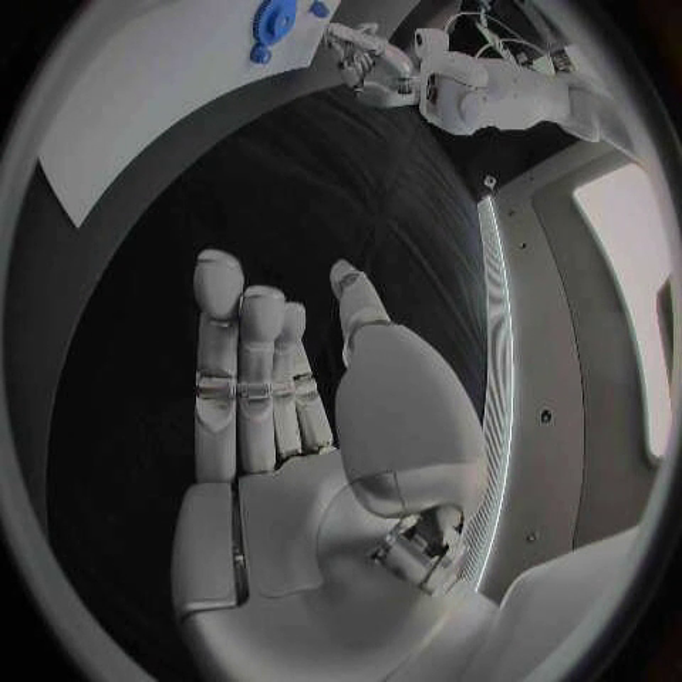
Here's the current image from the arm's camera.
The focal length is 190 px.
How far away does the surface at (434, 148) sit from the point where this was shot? 156.7 cm
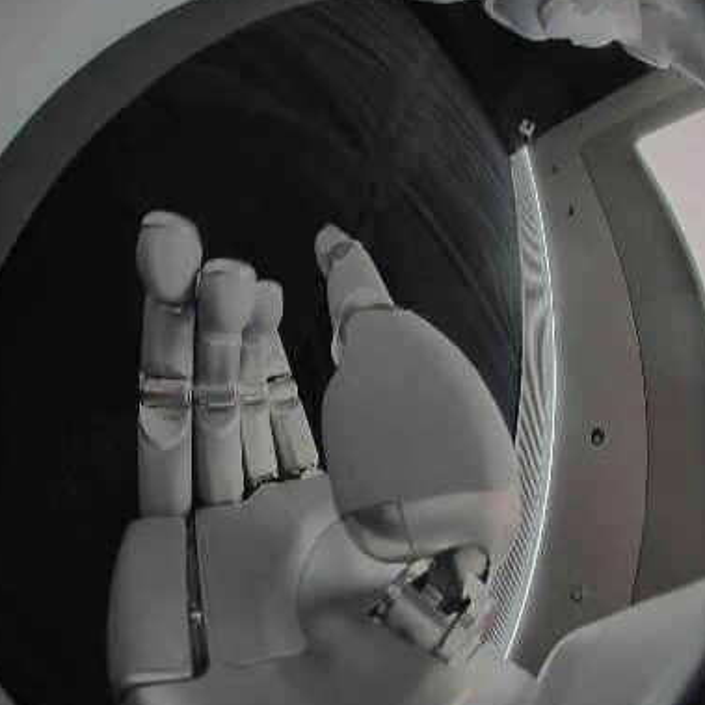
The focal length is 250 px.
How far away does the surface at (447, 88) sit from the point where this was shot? 145.0 cm
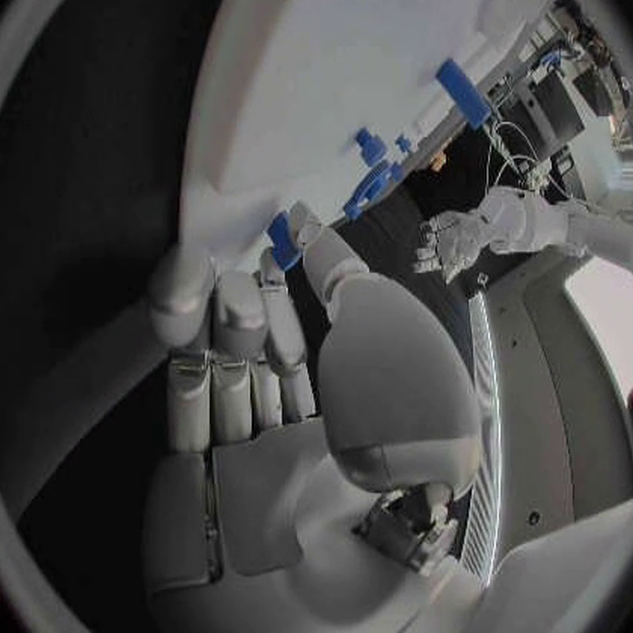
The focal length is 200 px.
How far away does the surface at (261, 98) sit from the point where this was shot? 3.4 cm
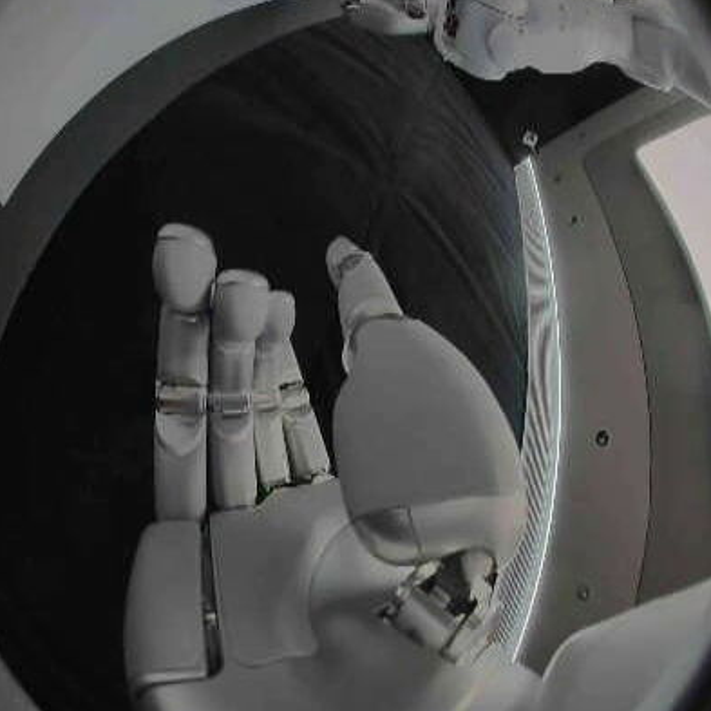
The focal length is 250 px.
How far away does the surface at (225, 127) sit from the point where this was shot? 53.5 cm
